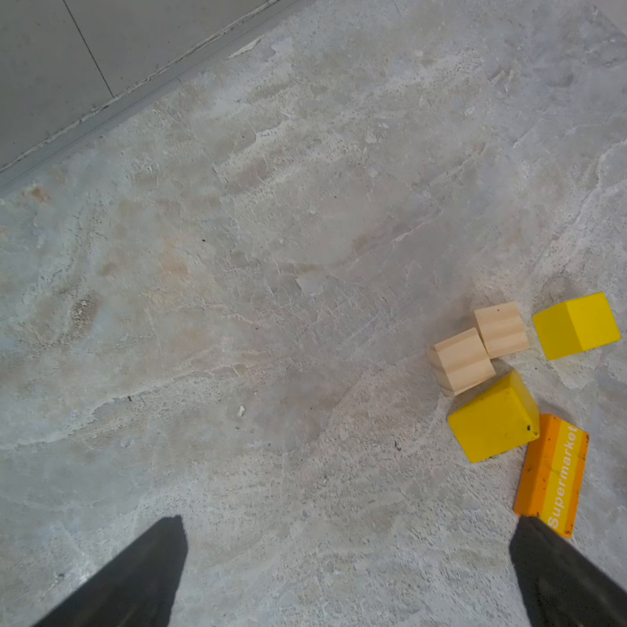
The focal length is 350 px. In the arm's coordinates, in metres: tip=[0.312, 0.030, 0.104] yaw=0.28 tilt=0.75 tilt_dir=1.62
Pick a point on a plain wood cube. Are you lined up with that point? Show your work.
Plain wood cube: at (458, 358)
Spot straight below the gripper: (308, 486)
Error right in the picture ≈ 0.087 m
Error up in the picture ≈ 0.066 m
Picture right, in the arm's axes = (cos(yaw), sin(yaw)) = (cos(0.28), sin(0.28)) = (0.961, 0.276)
Picture up, in the arm's axes = (-sin(yaw), cos(yaw)) = (-0.276, 0.961)
Move = error right × picture right + error up × picture up = 0.087 × (0.961, 0.276) + 0.066 × (-0.276, 0.961) = (0.065, 0.087) m
Target = tip + move = (0.312, 0.030) + (0.065, 0.087) = (0.377, 0.117) m
Distance to move = √(0.065² + 0.087²) = 0.109 m
Lined up (within 0.02 m)? 0.109 ≥ 0.02, so no
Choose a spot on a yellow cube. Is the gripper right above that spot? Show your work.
Yellow cube: at (577, 325)
Spot straight below the gripper: (308, 486)
Error right in the picture ≈ 0.157 m
Error up in the picture ≈ 0.083 m
Picture right, in the arm's axes = (cos(yaw), sin(yaw)) = (cos(0.28), sin(0.28)) = (0.961, 0.276)
Picture up, in the arm's axes = (-sin(yaw), cos(yaw)) = (-0.276, 0.961)
Move = error right × picture right + error up × picture up = 0.157 × (0.961, 0.276) + 0.083 × (-0.276, 0.961) = (0.128, 0.123) m
Target = tip + move = (0.312, 0.030) + (0.128, 0.123) = (0.440, 0.153) m
Distance to move = √(0.128² + 0.123²) = 0.178 m
Lined up (within 0.02 m)? 0.178 ≥ 0.02, so no
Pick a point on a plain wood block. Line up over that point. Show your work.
Plain wood block: at (500, 321)
Spot straight below the gripper: (308, 486)
Error right in the picture ≈ 0.117 m
Error up in the picture ≈ 0.088 m
Picture right, in the arm's axes = (cos(yaw), sin(yaw)) = (cos(0.28), sin(0.28)) = (0.961, 0.276)
Picture up, in the arm's axes = (-sin(yaw), cos(yaw)) = (-0.276, 0.961)
Move = error right × picture right + error up × picture up = 0.117 × (0.961, 0.276) + 0.088 × (-0.276, 0.961) = (0.088, 0.117) m
Target = tip + move = (0.312, 0.030) + (0.088, 0.117) = (0.400, 0.147) m
Distance to move = √(0.088² + 0.117²) = 0.146 m
Lined up before the move (within 0.02 m)? 0.146 ≥ 0.02, so no
